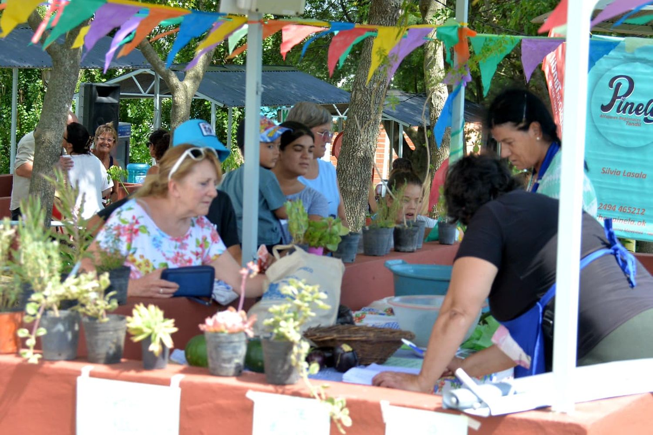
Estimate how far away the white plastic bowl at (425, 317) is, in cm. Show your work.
Endpoints: (395, 318), (478, 318)
True size ≈ 34.5 cm
Apparent size = 478 - 395 = 83 px
Focal length ≈ 1600 px
Distance from the camera = focal length · true size / apparent size = 1600 · 34.5 / 83 = 665.1 cm
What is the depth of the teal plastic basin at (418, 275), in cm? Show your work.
Endpoints: (385, 266), (451, 266)
True size ≈ 32.7 cm
Apparent size = 451 - 385 = 66 px
Distance from the camera = focal length · true size / apparent size = 1600 · 32.7 / 66 = 792.7 cm
